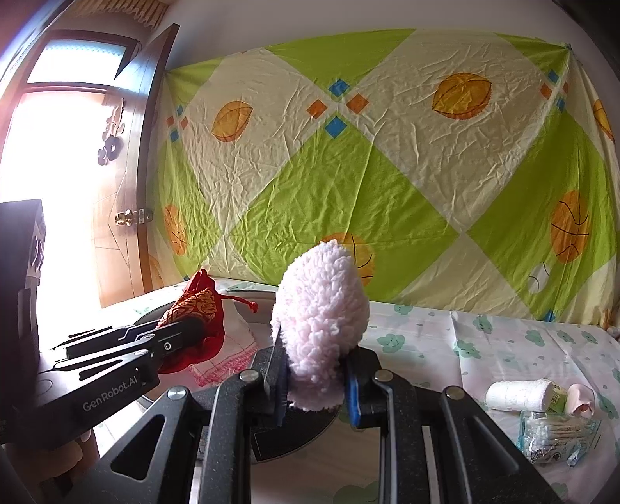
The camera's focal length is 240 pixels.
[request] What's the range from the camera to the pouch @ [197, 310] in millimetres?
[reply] Approximately 158 millimetres.
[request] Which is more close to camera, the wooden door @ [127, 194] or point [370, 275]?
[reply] Point [370, 275] is closest.
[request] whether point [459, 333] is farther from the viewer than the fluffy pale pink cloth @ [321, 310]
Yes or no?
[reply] yes
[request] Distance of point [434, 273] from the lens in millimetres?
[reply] Estimated at 441 millimetres.
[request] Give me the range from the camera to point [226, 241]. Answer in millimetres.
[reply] Somewhere near 620 millimetres.
